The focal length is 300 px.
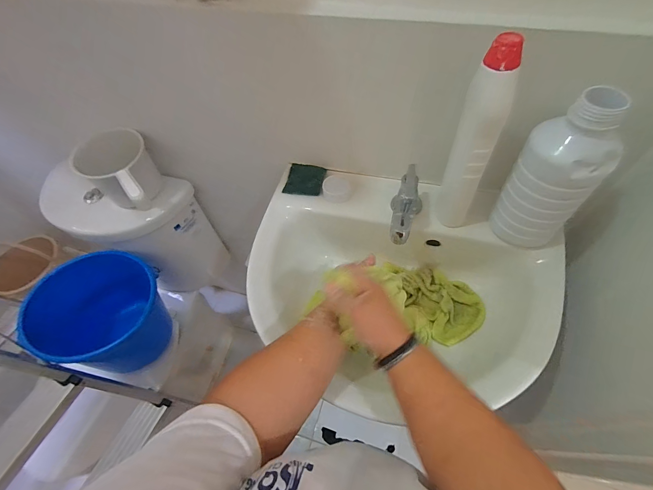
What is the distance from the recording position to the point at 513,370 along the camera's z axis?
38.8 centimetres

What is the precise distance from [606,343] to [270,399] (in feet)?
1.44

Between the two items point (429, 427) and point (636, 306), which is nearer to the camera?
point (429, 427)

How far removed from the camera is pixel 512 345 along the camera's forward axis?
0.42 m

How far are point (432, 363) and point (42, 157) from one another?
65.24 inches

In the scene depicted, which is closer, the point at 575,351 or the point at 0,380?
the point at 575,351

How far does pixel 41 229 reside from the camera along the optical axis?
1.40 meters

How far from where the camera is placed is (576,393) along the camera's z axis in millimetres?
444

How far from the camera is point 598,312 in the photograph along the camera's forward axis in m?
0.42

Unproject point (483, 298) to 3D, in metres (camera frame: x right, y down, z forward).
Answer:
(0.265, 0.089, 0.514)

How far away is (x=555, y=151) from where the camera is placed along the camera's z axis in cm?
34.6

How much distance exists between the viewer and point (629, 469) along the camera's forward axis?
37.6 cm

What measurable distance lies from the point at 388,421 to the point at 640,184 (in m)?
0.44

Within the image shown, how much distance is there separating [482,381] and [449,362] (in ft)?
0.21

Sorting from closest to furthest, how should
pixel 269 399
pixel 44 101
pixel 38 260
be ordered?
pixel 269 399 < pixel 44 101 < pixel 38 260

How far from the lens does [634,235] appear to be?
0.39 metres

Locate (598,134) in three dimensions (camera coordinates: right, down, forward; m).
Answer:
(0.288, -0.116, 0.323)

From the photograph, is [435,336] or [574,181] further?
[435,336]

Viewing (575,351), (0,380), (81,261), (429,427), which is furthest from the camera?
(0,380)

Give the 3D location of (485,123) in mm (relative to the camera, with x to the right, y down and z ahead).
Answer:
(187, -143, 359)

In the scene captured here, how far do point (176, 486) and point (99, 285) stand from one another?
0.82m

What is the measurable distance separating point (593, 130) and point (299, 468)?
1.424 feet

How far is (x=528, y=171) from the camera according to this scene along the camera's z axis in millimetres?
376
